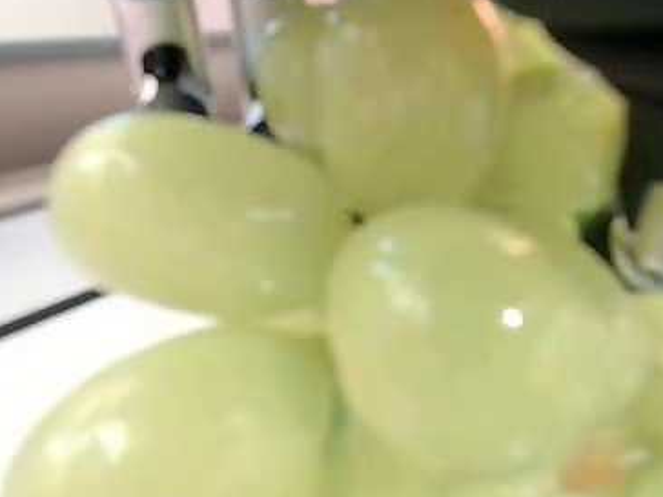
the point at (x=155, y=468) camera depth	7.9 cm.
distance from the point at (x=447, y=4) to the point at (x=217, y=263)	5.3 cm.
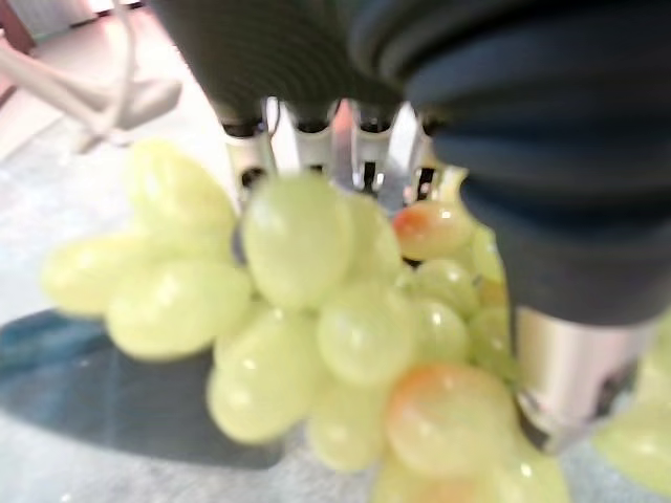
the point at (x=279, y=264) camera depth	8.5 cm.
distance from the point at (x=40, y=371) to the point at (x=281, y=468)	13.7 cm.
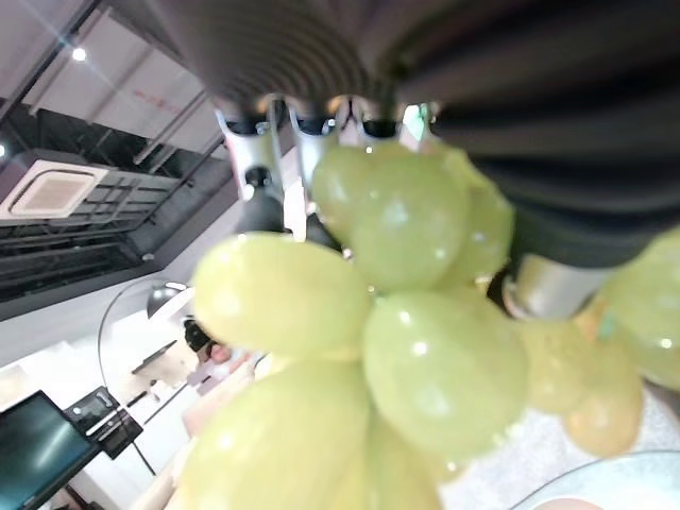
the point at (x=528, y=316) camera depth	8.1 cm.
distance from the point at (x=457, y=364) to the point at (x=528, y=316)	2.6 cm.
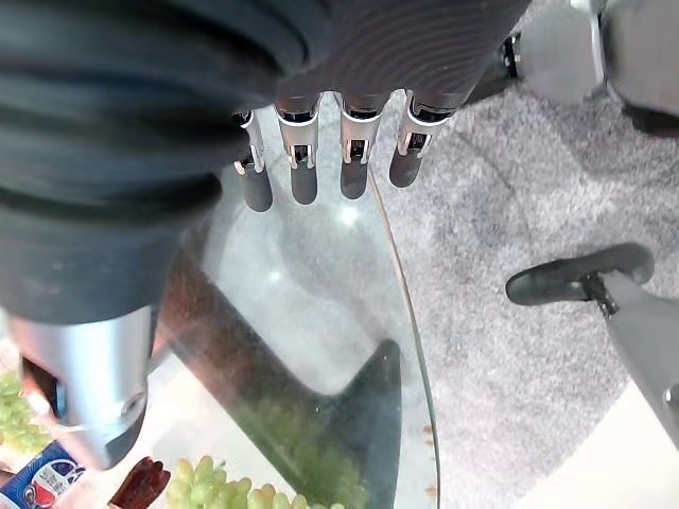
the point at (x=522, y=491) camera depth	82.2 cm.
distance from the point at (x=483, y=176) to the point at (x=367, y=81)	53.9 cm.
